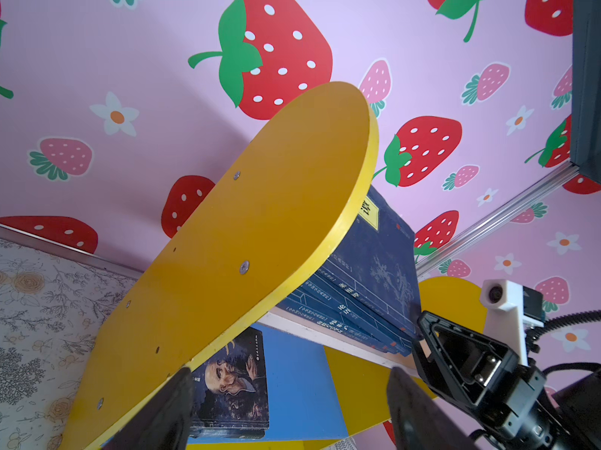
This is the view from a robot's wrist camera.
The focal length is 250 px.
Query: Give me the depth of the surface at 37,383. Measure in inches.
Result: Somewhere near 13.4 in.
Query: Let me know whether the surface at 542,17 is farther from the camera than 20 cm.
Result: Yes.
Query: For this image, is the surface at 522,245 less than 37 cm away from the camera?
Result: No.
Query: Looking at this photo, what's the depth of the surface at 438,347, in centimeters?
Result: It's about 24.3 cm away.
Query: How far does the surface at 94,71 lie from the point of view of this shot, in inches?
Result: Depth: 13.9 in.
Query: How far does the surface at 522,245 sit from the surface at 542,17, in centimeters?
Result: Around 53.8 cm, point to point.
